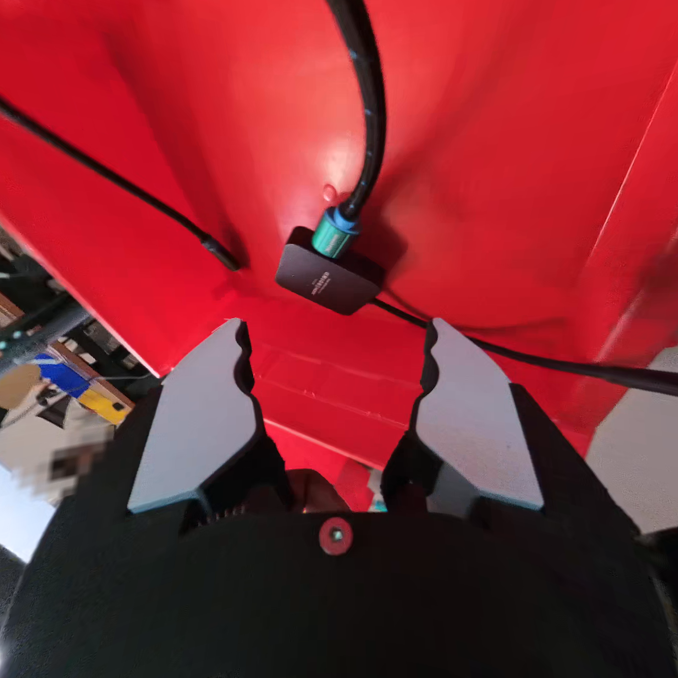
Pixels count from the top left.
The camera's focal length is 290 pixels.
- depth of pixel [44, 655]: 0.040 metres.
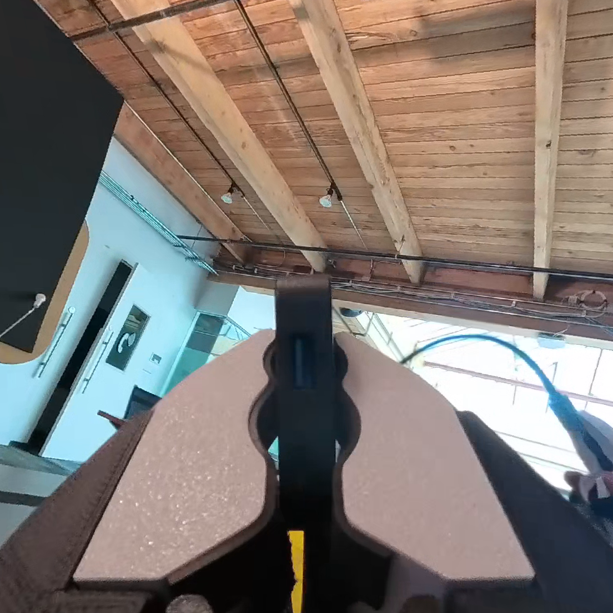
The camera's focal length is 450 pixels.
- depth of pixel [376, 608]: 0.067 metres.
